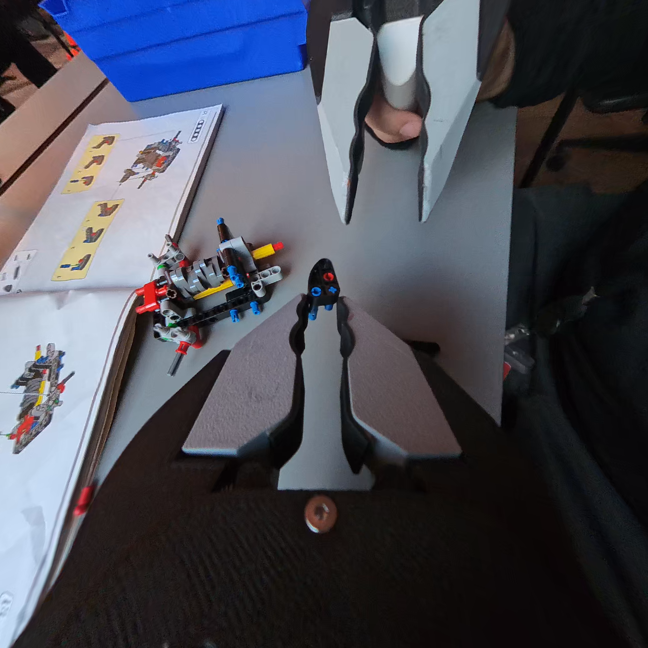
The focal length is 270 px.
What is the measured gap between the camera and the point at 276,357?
0.301 ft

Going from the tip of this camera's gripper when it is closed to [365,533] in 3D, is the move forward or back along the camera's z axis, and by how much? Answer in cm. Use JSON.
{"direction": "back", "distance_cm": 10.5}

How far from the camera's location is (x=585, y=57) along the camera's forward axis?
0.727 ft

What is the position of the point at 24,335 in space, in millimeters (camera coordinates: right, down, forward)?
(-243, 10, 221)

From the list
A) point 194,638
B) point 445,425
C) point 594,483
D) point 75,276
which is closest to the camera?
point 194,638

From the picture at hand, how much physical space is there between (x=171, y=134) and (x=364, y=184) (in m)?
0.257

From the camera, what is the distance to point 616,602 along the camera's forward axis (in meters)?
0.183

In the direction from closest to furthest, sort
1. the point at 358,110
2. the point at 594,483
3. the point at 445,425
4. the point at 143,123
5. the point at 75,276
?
the point at 445,425 < the point at 358,110 < the point at 594,483 < the point at 75,276 < the point at 143,123

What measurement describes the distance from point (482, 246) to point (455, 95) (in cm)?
9.3

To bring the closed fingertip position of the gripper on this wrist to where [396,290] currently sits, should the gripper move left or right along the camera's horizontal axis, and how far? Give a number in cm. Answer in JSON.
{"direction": "right", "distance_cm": 5.0}

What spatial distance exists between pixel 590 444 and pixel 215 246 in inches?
12.88

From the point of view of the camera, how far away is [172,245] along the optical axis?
0.215 m

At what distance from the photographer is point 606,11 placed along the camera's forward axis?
0.202 meters

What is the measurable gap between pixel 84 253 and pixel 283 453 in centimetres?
30.6

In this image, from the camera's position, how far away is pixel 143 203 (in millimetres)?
276

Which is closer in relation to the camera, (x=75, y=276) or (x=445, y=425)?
(x=445, y=425)

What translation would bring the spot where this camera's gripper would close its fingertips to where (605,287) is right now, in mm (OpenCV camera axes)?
(186, -9, 27)

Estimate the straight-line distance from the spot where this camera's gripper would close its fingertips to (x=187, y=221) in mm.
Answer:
189

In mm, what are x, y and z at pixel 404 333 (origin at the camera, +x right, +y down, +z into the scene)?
(51, 6, 173)

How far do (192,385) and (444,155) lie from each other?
0.151m

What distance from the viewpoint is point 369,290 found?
191 mm

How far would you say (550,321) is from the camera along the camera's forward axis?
22.4cm

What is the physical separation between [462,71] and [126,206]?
308 mm

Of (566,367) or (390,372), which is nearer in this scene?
(390,372)

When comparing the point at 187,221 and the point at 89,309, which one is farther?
the point at 187,221

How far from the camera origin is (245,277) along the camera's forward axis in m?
0.189

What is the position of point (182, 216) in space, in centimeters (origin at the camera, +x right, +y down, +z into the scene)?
(-13.4, -10.2, 25.8)
